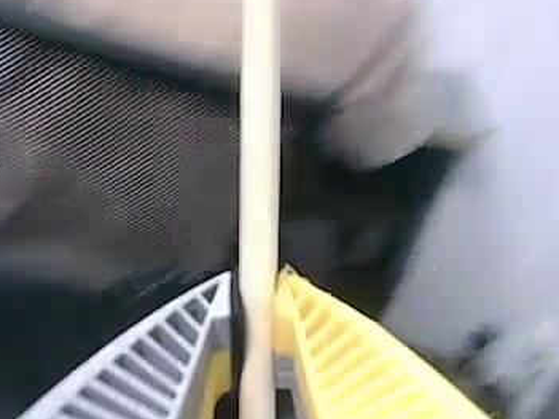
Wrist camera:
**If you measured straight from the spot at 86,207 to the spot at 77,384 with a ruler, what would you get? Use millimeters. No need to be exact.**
578 millimeters

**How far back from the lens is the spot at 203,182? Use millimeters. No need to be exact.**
643 millimeters

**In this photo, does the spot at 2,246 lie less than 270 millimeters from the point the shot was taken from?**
No

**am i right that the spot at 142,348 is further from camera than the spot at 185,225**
No

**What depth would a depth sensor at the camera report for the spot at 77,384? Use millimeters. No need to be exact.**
99 millimeters

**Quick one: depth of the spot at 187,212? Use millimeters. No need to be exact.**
659 millimeters

